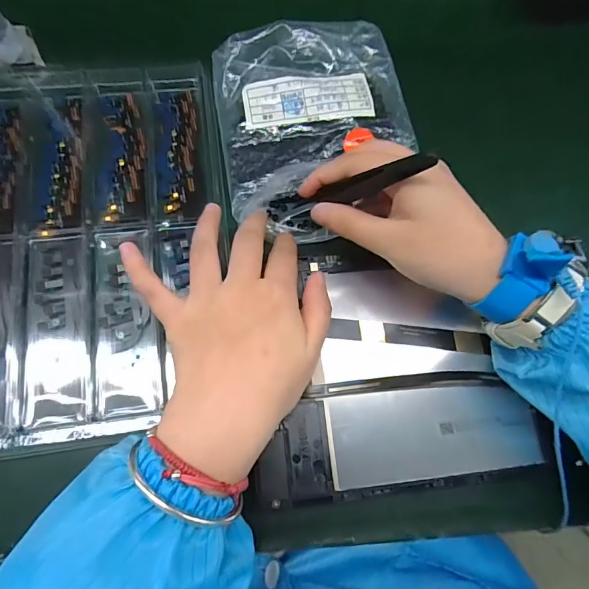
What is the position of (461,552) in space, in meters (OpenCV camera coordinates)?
(0.147, 0.228, 0.363)

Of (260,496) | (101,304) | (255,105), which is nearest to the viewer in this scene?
(260,496)

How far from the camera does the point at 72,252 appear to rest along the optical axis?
27.3 centimetres

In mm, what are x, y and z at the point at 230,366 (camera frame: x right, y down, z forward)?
(-31, 35, 200)

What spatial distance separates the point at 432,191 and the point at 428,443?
14.7 cm

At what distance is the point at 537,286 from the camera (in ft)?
0.657

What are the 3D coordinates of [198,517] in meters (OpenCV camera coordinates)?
(-0.043, 0.098, 0.181)

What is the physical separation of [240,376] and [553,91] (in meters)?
0.750

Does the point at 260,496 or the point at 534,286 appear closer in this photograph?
the point at 534,286

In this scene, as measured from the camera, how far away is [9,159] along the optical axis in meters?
0.297

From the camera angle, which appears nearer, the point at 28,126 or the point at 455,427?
the point at 455,427

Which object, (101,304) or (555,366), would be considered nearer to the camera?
(555,366)

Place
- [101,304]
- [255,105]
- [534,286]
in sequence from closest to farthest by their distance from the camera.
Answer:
[534,286], [101,304], [255,105]

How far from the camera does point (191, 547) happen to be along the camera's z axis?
17.9cm

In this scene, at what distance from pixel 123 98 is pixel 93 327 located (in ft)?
0.603

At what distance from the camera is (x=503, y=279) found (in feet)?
0.670

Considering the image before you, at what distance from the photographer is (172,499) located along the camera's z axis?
18.0 centimetres

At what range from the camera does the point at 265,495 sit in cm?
23.2

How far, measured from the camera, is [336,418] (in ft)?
0.809

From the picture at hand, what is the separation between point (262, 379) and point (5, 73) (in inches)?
12.79

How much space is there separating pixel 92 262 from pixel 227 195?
0.333 feet

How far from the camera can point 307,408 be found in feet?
0.804

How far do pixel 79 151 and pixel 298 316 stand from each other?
0.212 meters
